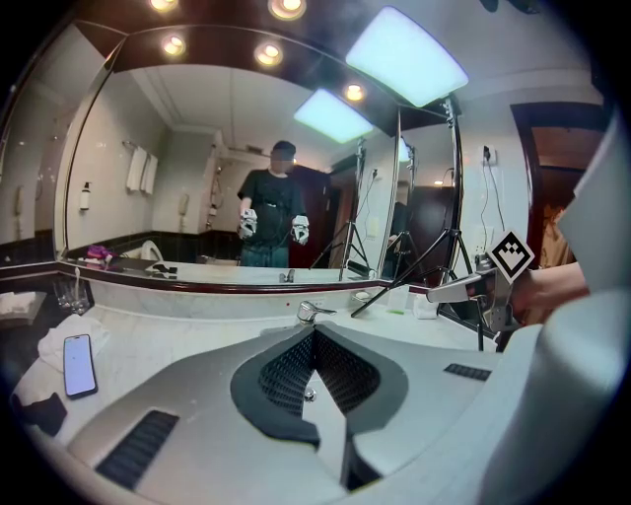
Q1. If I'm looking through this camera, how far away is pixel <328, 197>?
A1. 1998 millimetres

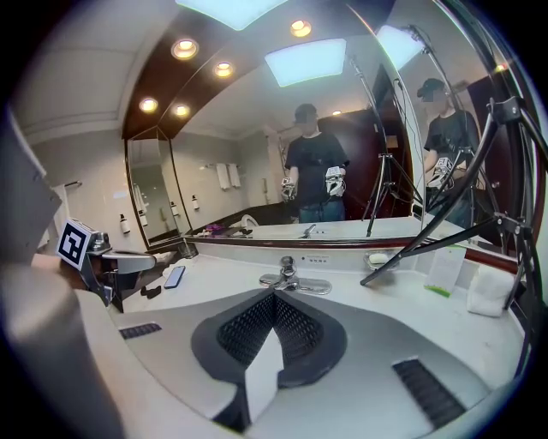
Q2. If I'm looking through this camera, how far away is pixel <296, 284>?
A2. 414 millimetres

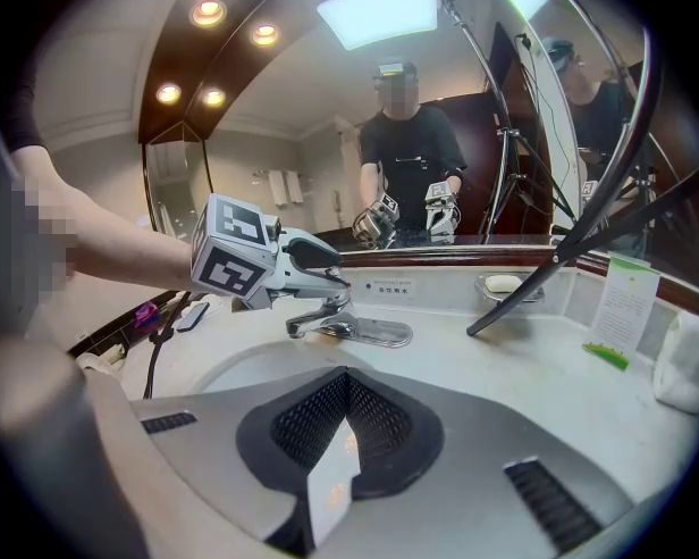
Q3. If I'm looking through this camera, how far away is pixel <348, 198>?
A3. 1777 millimetres

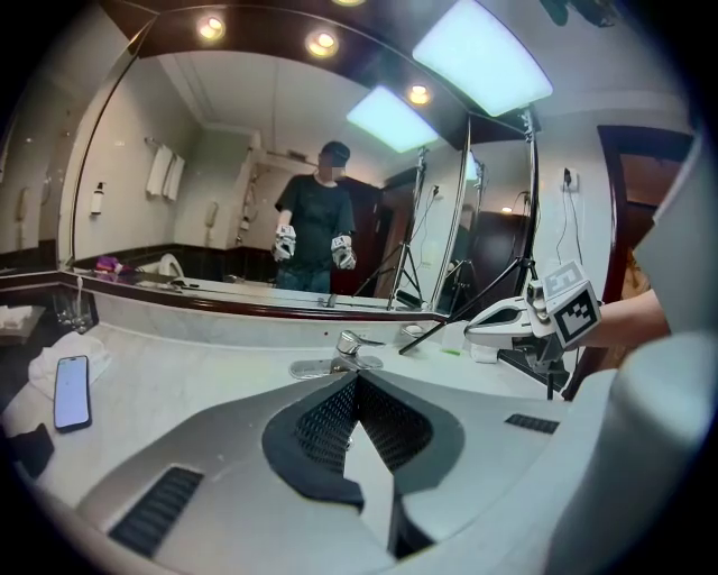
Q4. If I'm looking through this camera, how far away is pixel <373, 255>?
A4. 2008 millimetres

